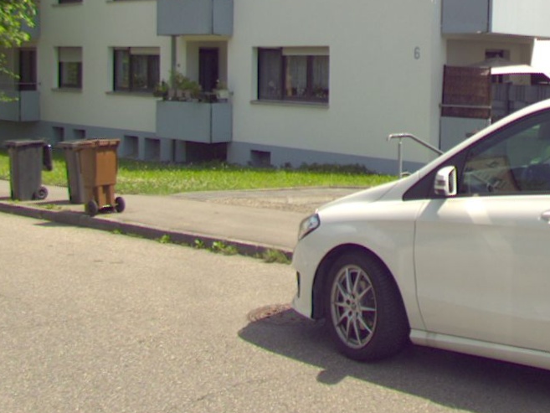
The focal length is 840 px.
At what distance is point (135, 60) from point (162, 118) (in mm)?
3349

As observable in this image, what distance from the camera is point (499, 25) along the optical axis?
1597 cm

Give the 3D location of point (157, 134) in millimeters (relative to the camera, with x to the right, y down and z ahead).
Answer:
(-3027, -1875, 22502)

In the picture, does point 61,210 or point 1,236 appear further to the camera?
point 61,210

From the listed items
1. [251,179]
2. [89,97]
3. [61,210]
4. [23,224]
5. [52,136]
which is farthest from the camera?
[52,136]

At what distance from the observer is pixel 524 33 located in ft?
54.7

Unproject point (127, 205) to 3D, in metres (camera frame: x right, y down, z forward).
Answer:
(-2.14, -0.05, 12.92)

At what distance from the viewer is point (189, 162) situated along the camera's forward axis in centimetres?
2326

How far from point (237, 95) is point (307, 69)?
237 centimetres

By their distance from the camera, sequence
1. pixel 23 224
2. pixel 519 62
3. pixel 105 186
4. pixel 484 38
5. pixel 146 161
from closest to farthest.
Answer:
pixel 105 186 < pixel 23 224 < pixel 484 38 < pixel 519 62 < pixel 146 161

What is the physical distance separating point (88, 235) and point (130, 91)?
14.8 m

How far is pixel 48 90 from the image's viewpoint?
2826cm

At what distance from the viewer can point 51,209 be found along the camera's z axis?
13.2 meters

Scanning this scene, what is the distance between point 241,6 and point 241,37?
0.74 meters

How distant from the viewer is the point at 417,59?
16866mm

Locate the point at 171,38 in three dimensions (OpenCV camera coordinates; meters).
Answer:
(-2.65, -4.20, 21.78)

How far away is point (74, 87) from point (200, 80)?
6.10m

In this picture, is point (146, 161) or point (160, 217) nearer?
point (160, 217)

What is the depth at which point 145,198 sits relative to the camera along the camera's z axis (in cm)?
1318

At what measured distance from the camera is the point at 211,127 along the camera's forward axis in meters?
21.1

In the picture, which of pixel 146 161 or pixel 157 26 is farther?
pixel 146 161

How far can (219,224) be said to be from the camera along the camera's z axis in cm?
1039

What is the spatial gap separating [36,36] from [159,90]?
6909mm
